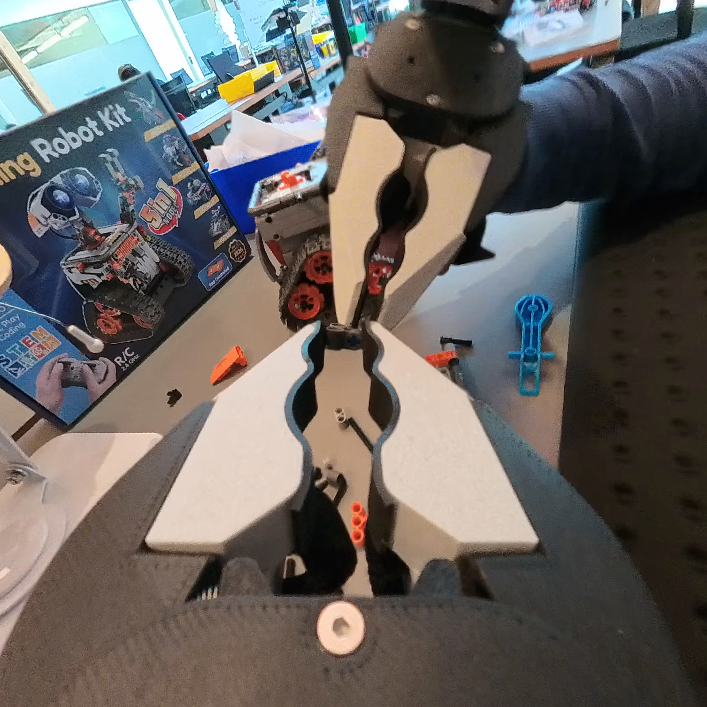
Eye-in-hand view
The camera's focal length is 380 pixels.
### Distance between the tracked robot model at <298, 251> and the kit box at <89, 232> please
Use cm.
21.8 cm

### Looking at this photo, what's the depth of the kit box at <89, 232> in cm?
37.5 cm

### What is the distance between the camera and the tracked robot model at <298, 251> in cm?
34.6 cm

### For this image, determine the depth of the dark blue sleeve at <655, 110>. Use cm.
26.2 cm

